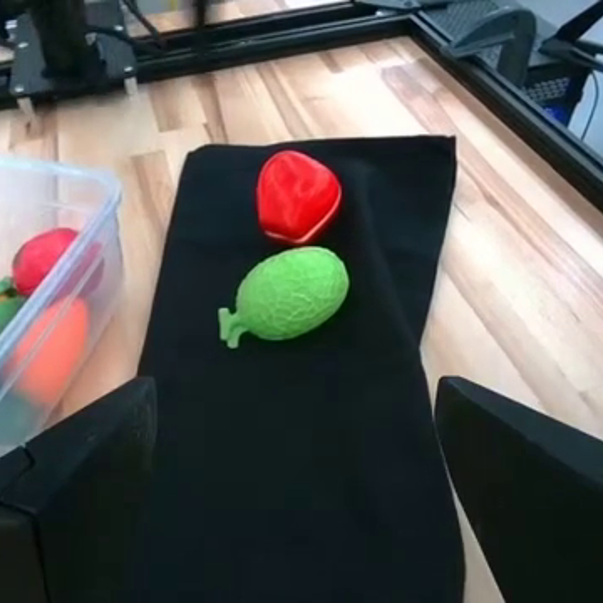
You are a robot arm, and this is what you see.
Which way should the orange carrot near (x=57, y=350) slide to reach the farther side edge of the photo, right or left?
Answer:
right
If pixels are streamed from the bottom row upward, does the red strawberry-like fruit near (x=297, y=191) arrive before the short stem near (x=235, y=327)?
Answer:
no
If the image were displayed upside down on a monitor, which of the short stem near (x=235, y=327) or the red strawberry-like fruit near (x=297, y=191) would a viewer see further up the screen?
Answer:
the short stem
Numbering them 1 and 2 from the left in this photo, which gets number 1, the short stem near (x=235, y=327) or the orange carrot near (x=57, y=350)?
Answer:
the orange carrot
